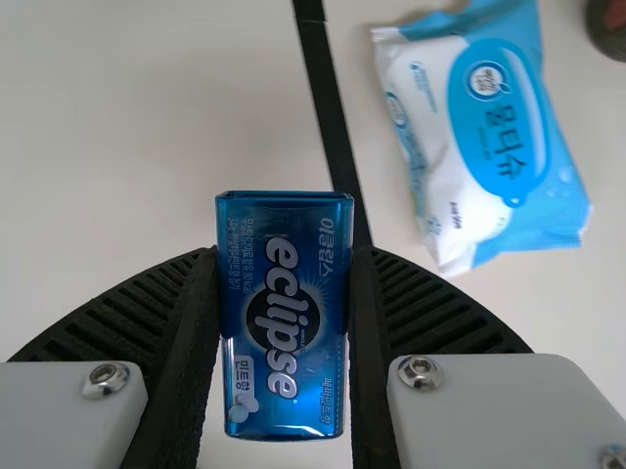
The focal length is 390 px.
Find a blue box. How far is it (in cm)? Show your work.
Pixel: (284, 241)
Edge pixels: (284, 192), (284, 440)
Apparent size = 440 - 192 = 248 px
Actual size ≈ 7.2 cm
Depth = focal length · actual size / apparent size = 390 · 7.2 / 248 = 11.3 cm
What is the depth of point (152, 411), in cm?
6.3
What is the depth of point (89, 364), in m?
0.065
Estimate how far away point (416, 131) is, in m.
0.202
